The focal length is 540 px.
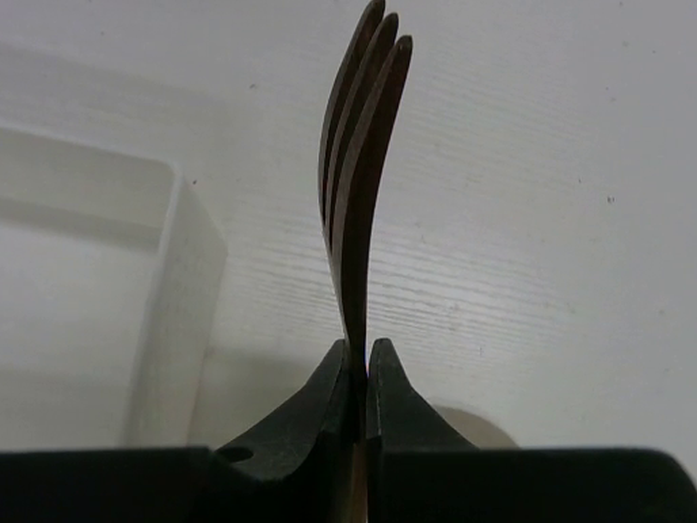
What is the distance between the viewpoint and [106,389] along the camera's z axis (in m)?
0.209

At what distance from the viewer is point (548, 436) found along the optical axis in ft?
0.755

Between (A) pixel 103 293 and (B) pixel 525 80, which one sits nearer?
(A) pixel 103 293

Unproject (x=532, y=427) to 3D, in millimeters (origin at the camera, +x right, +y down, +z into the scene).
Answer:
(82, 74, 230)

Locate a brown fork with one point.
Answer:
(358, 157)

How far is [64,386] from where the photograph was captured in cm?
20.8

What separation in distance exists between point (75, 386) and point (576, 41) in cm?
27.4

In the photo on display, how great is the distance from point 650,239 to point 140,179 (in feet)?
0.756

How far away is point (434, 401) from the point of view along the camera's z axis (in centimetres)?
22.6

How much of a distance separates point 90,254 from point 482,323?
0.538 feet

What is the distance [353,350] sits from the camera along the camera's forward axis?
12.0 centimetres

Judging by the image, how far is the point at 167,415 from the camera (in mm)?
206

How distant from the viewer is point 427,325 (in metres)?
0.231

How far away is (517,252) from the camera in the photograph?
24.2 centimetres

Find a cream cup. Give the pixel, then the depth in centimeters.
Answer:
(484, 428), 22.7 centimeters

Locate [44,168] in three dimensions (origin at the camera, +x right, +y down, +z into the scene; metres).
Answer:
(-0.105, -0.032, 0.192)

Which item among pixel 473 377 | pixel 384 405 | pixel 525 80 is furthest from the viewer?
pixel 525 80

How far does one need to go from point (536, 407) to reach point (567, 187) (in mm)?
104
